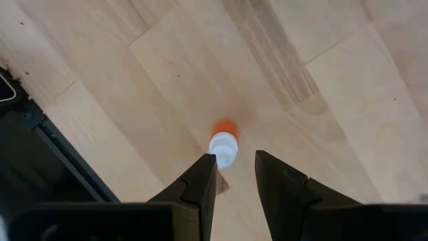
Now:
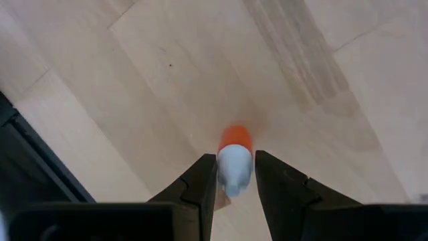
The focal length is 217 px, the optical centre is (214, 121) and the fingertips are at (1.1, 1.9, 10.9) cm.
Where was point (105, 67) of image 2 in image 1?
[124, 78]
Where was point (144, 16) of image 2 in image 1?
[157, 37]
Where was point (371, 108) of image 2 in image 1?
[337, 108]
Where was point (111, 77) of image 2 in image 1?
[128, 86]
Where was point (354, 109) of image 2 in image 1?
[324, 108]
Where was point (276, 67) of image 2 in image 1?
[262, 76]
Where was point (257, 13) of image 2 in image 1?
[246, 34]
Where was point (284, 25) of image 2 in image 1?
[267, 44]
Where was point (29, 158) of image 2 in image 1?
[55, 159]
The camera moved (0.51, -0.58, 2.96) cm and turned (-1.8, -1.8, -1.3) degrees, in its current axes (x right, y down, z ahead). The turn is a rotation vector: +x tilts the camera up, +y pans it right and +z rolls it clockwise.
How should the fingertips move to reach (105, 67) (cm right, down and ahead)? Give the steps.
Same point in image 1: (124, 78)
Lens distortion: small
Corrected for the turn = (124, 78) rotated by (1.8, 1.8, 1.3) degrees = (132, 69)
Shift in x = 132 - 105 = 27 px
Pixels from centre = 132 - 214 = -82 px
Depth = (focal length * move right - pixels from centre * move ahead) / shift = (217 * 0.51 - (-82) * 2.96) / 27 = (110.67 - (-242.72)) / 27 = 353.39 / 27 = 13.1 cm
Right of the camera = (x - centre x) * depth / focal length = (105 - 214) * 13.1 / 217 = -6.6 cm
Down from the camera = (y - centre y) * depth / focal length = (67 - 121) * 13.1 / 217 = -3.3 cm
Offset = (right, down, depth) - fingertips = (-6.6, -3.3, 13.1) - (1.1, 1.9, 10.9) = (-7.7, -5.2, 2.2) cm
Between the fingers? no
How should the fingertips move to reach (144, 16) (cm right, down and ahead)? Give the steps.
Same point in image 1: (157, 37)
Lens distortion: small
Corrected for the turn = (157, 37) rotated by (1.8, 1.8, 1.3) degrees = (166, 29)
Shift in x = 166 - 144 = 22 px
Pixels from centre = 166 - 214 = -48 px
Depth = (focal length * move right - pixels from centre * move ahead) / shift = (217 * 0.51 - (-48) * 2.96) / 22 = (110.67 - (-142.08)) / 22 = 252.75 / 22 = 11.5 cm
Right of the camera = (x - centre x) * depth / focal length = (144 - 214) * 11.5 / 217 = -3.7 cm
Down from the camera = (y - centre y) * depth / focal length = (16 - 121) * 11.5 / 217 = -5.6 cm
Offset = (right, down, depth) - fingertips = (-3.7, -5.6, 11.5) - (1.1, 1.9, 10.9) = (-4.8, -7.5, 0.6) cm
Between the fingers? no
